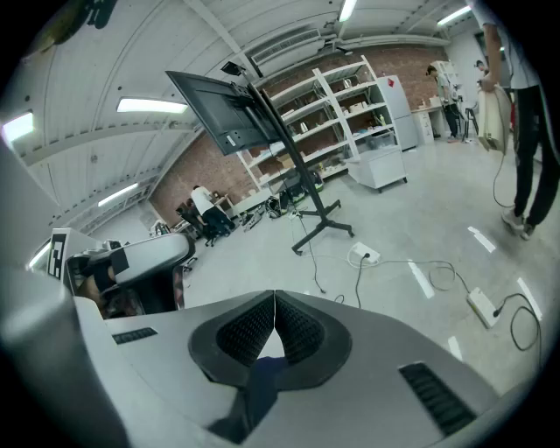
(1) Any idea how far the spot at x=274, y=276 is from the stand seen at x=317, y=205? Roughly is fine. Spell it out.
Solution: seventy-five centimetres
(2) Which of the two, the spot at x=203, y=257 or the spot at x=388, y=185, is further from the camera?
Solution: the spot at x=203, y=257
(3) depth of the stand seen at x=317, y=205
Roughly is fine. Spell it out.
Solution: one hundred eighteen centimetres
(4) I'd like the distance from the camera to the spot at x=274, y=276. Roughly is fine. Spell it out.
Solution: one hundred sixteen centimetres
